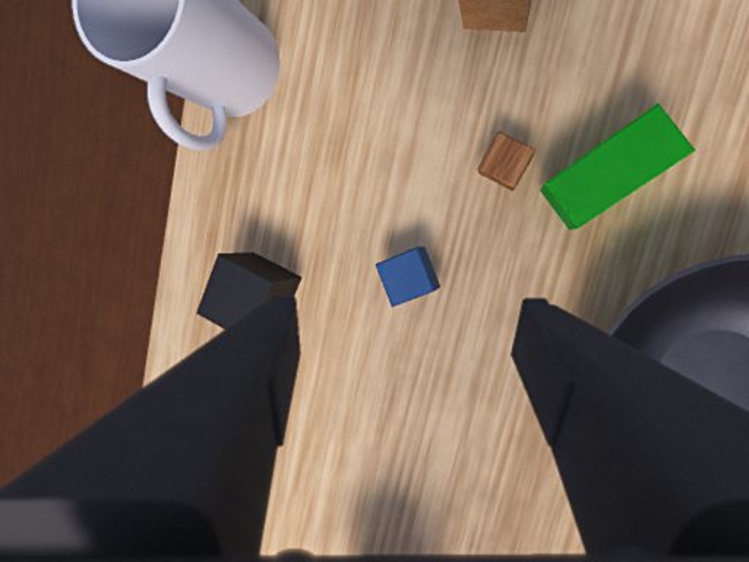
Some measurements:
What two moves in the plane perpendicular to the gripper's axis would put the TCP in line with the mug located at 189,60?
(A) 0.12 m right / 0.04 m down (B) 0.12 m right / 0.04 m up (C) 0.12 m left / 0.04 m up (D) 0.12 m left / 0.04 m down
C

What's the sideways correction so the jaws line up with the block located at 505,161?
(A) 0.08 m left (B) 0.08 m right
B

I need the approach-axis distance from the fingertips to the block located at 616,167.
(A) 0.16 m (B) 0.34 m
A

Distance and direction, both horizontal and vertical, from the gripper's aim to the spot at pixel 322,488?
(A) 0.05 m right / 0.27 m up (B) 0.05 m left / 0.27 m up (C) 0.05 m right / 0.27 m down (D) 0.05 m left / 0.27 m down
D

